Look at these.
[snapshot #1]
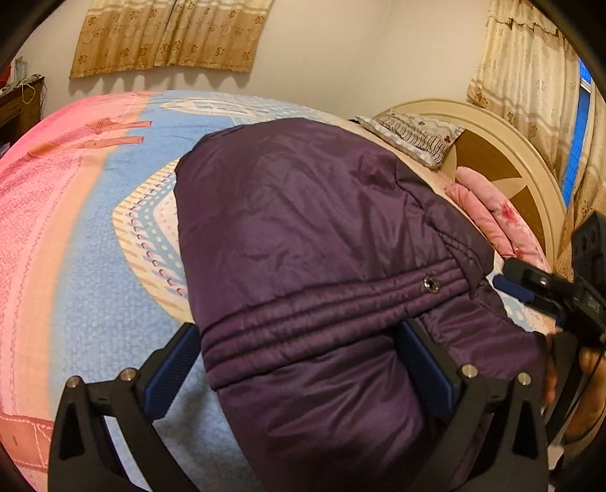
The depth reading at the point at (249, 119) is 56.0 cm.
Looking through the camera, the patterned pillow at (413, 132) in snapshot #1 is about 115.2 cm away.
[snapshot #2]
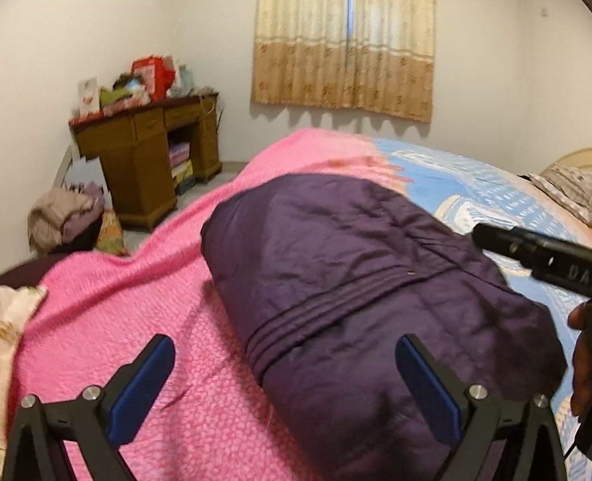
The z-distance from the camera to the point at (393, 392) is 10.5 cm.
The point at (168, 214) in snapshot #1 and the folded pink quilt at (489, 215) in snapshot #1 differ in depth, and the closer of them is the point at (168, 214) in snapshot #1.
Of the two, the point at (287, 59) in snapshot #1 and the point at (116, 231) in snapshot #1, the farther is the point at (287, 59) in snapshot #1.
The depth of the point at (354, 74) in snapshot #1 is 168.5 cm.
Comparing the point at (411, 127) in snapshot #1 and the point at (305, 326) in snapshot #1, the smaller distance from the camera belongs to the point at (305, 326) in snapshot #1.
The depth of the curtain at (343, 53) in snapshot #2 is 166.9 cm.
